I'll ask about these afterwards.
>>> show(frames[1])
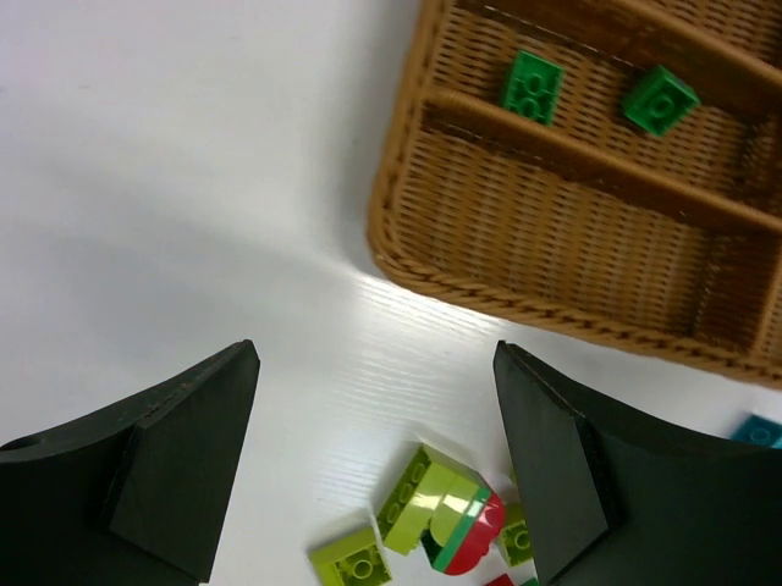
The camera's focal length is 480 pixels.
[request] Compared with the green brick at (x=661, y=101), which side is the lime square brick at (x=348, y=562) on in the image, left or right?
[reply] left
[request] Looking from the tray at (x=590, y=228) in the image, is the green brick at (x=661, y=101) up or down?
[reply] up
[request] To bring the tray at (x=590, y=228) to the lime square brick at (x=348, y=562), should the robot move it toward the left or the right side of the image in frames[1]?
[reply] left
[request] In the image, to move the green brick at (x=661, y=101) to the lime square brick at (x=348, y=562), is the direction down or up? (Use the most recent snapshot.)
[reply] down
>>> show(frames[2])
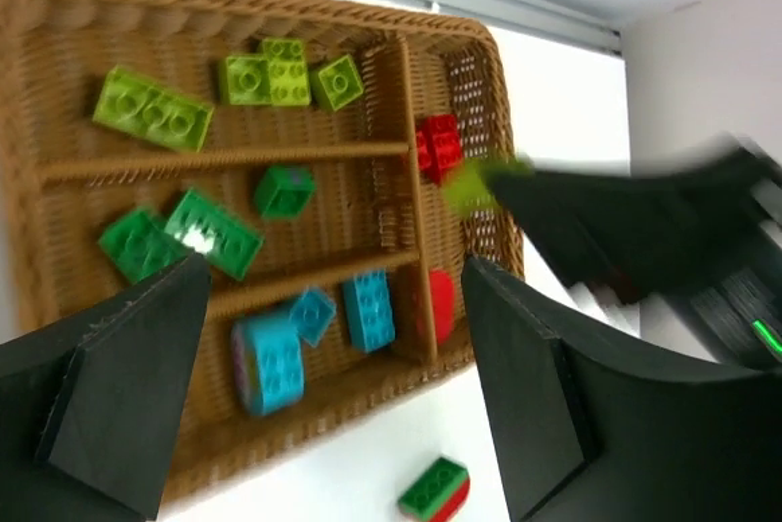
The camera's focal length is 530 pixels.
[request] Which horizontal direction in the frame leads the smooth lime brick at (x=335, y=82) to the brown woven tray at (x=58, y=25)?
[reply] left
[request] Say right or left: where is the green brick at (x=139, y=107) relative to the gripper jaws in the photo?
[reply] left
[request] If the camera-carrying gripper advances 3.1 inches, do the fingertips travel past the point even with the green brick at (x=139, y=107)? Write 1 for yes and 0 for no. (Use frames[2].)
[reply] 0
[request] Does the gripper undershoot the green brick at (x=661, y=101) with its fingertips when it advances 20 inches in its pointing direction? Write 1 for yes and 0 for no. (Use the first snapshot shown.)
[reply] 0
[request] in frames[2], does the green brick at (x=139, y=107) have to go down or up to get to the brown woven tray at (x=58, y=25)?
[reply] up
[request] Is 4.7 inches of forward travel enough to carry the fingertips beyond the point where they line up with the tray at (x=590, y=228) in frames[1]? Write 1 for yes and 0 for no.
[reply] 0
